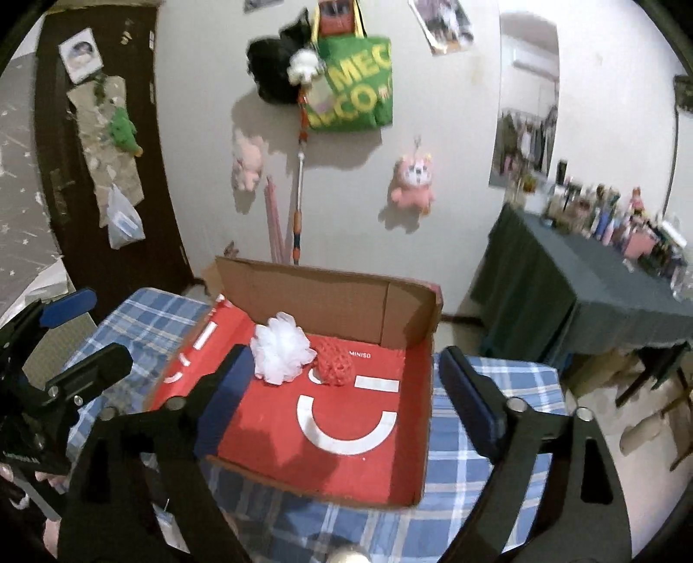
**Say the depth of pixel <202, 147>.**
Its depth is about 117.4 cm.

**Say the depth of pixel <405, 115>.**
Its depth is about 92.5 cm.

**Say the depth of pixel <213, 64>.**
Its depth is about 88.9 cm.

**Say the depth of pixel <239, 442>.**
Its depth is about 28.8 cm.

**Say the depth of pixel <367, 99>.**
Its depth is about 75.7 cm.

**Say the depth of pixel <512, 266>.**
Its depth is about 89.6 cm.

